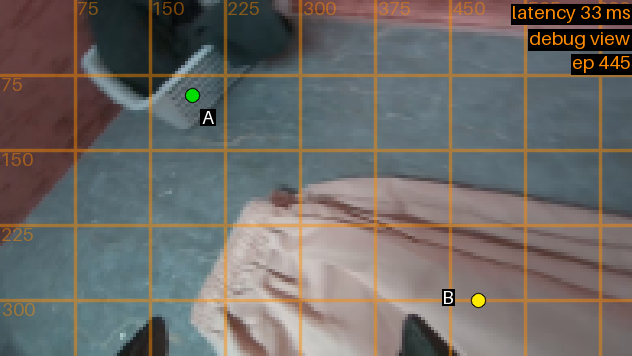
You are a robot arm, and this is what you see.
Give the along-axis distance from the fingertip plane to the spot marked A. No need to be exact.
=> 39cm
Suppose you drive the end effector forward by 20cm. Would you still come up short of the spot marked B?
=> no
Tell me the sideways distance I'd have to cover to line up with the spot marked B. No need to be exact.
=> 16cm right
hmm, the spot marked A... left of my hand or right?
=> left
